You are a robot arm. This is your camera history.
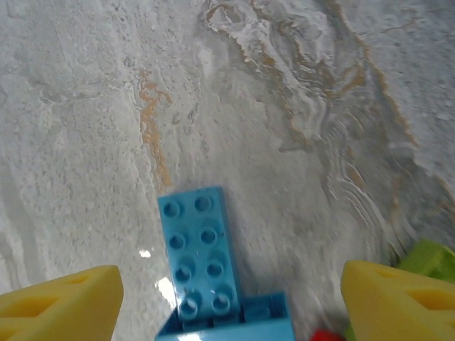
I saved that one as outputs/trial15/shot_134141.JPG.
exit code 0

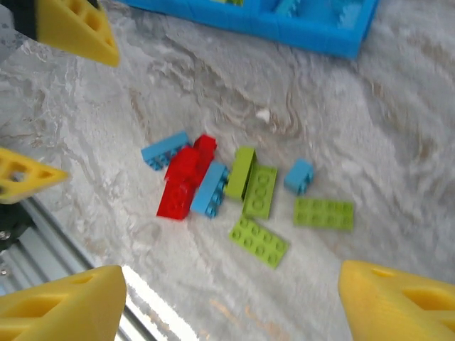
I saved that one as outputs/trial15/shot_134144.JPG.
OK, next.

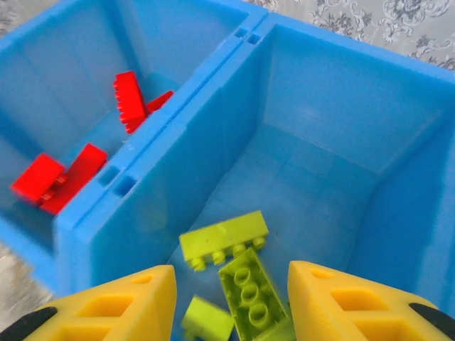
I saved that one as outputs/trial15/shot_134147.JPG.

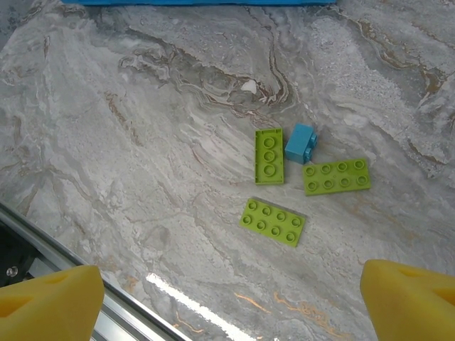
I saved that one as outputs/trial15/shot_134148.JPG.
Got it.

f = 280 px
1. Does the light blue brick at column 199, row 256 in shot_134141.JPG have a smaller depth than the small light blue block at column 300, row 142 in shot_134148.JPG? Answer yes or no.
Yes.
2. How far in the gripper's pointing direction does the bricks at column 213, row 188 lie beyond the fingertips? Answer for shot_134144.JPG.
21.6 centimetres.
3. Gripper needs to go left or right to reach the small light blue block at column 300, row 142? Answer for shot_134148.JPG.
Right.
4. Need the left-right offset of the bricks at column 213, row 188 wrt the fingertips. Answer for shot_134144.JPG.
1.8 centimetres to the left.
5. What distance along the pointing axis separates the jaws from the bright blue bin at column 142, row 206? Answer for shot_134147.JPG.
6.0 centimetres.
